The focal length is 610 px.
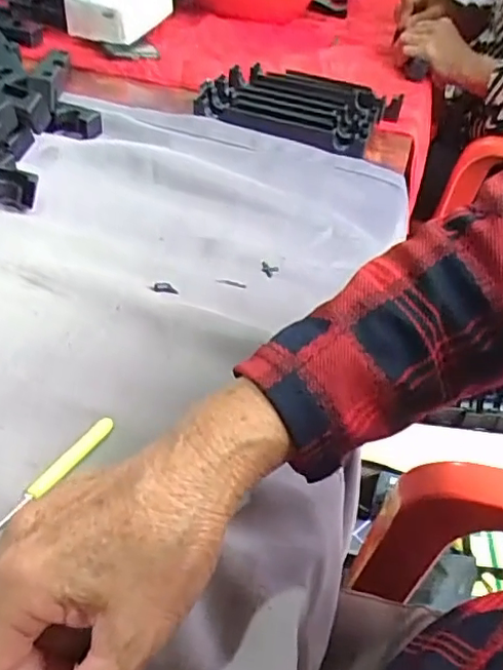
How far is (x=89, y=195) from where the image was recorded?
561 mm

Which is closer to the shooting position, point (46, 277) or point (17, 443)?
point (17, 443)

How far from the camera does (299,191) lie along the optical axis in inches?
23.41

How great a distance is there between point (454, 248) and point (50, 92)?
50.8cm

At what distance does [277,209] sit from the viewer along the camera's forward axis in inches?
22.10

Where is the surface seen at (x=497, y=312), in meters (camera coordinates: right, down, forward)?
(0.105, -0.009, 0.260)

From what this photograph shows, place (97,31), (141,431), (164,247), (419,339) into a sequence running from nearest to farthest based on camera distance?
(419,339) → (141,431) → (164,247) → (97,31)

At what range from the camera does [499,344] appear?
27.2 cm

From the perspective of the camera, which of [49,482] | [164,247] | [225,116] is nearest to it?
[49,482]

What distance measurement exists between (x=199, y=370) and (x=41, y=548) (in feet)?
0.660

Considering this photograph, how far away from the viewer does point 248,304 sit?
46.8 cm

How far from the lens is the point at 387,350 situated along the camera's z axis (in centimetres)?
25.4

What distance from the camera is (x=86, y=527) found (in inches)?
8.66

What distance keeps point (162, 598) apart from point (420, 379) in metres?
0.136

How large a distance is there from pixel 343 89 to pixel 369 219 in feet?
0.791

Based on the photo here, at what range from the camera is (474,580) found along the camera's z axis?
0.751m

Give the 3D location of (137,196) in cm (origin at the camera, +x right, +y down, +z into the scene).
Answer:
(-10.5, -12.7, 57.1)

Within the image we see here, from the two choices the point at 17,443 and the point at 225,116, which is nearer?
the point at 17,443

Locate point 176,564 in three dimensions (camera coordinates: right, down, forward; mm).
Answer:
(-27, 84, 215)

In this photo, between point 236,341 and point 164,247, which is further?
point 164,247

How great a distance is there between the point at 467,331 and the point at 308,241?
0.981ft

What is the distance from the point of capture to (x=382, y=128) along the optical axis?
0.766 m

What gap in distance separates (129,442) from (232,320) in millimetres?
122
